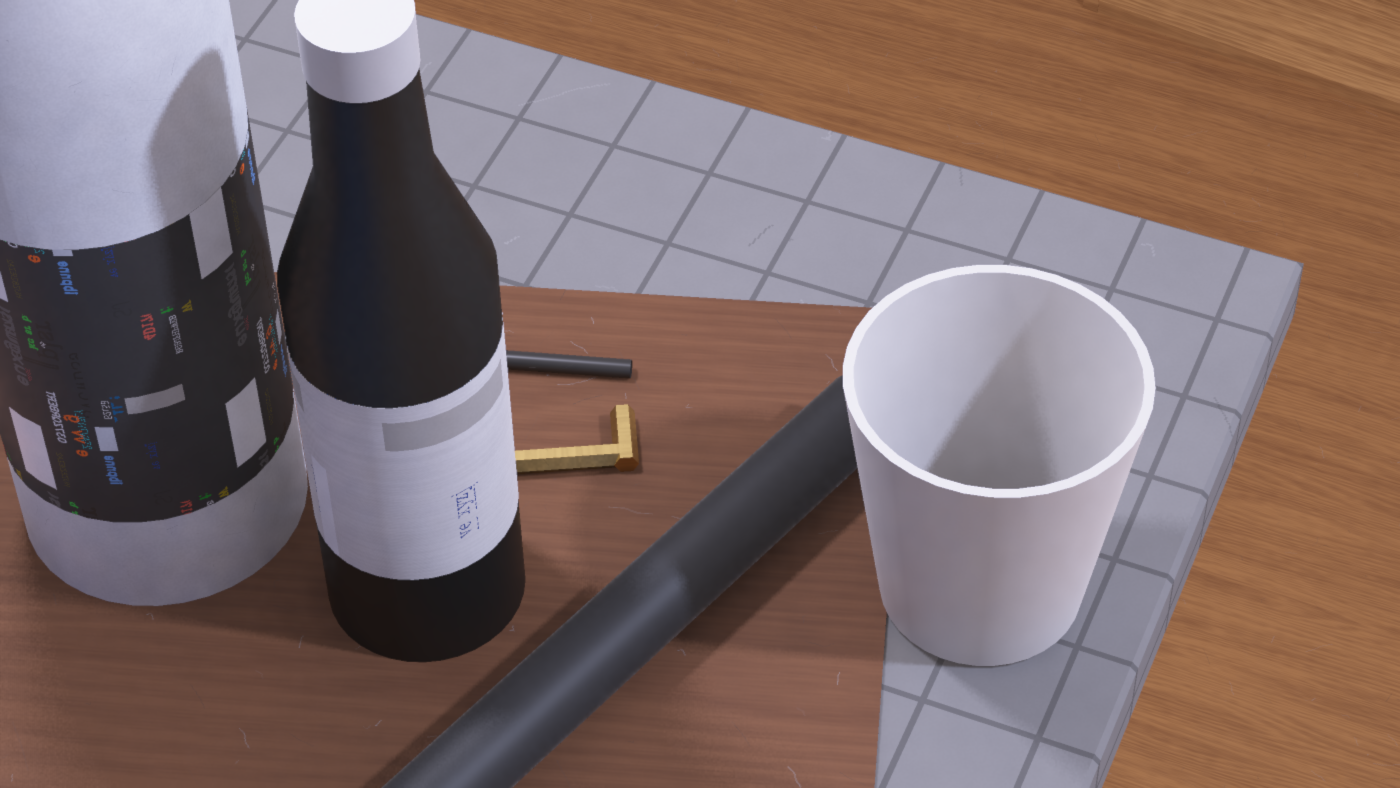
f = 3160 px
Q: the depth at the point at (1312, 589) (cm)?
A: 203.9
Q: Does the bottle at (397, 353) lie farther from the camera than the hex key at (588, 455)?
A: No
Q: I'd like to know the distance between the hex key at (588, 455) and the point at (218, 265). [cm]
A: 16.0
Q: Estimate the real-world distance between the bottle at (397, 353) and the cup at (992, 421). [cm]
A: 20.3
